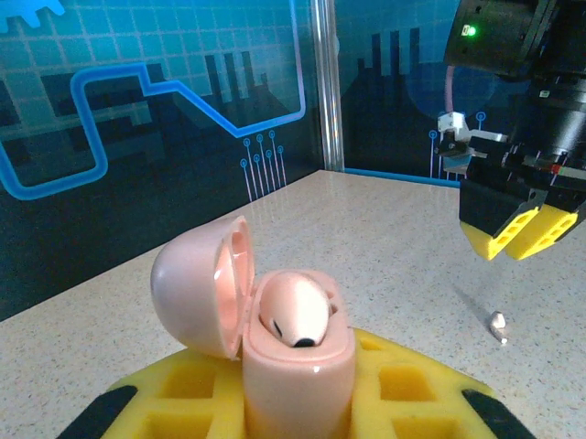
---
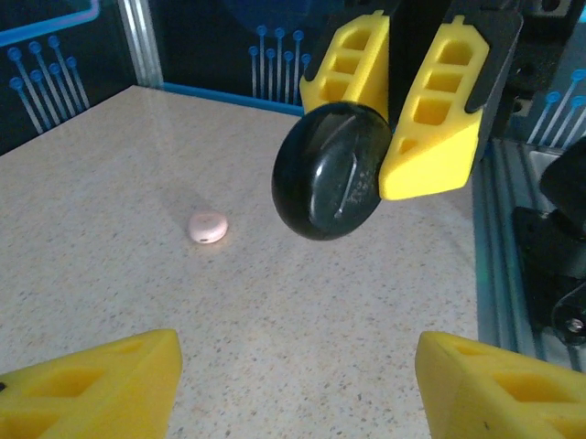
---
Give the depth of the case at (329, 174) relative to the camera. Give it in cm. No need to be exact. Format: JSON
{"answer_cm": 11}
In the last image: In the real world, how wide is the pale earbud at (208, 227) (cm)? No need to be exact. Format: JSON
{"answer_cm": 5}
